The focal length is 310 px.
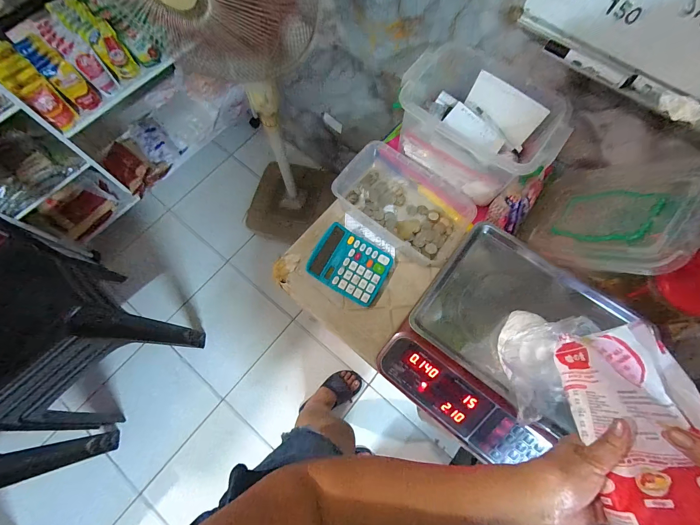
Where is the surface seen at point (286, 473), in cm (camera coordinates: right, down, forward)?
(-6.2, 20.5, 30.3)

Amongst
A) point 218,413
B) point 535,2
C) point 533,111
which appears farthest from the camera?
point 218,413

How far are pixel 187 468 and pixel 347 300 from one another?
41.94 inches

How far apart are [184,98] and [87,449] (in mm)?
1323

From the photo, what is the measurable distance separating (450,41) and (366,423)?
120.4cm

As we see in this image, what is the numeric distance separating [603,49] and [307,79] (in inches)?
33.41

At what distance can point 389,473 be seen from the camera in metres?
0.301

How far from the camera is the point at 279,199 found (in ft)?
4.515

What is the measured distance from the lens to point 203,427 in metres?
1.195

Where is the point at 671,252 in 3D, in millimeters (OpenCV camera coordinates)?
(425, -13, 413)

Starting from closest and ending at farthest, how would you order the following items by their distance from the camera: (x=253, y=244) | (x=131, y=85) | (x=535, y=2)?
(x=535, y=2), (x=131, y=85), (x=253, y=244)

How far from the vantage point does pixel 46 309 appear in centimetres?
100.5

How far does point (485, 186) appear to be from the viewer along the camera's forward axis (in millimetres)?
607

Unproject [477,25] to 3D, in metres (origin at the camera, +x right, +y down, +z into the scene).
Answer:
(0.250, -0.465, 0.614)

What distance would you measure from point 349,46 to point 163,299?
4.041ft

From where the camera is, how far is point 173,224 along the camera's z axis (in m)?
1.368

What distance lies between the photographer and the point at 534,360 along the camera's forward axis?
45.3 cm

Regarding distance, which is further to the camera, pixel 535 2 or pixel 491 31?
pixel 491 31

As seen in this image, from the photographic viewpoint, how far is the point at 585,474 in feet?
0.942

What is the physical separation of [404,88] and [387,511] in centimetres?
60.8

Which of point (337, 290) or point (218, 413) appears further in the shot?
point (218, 413)

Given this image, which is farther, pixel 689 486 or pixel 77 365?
pixel 77 365

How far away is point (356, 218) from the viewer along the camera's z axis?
2.182 feet
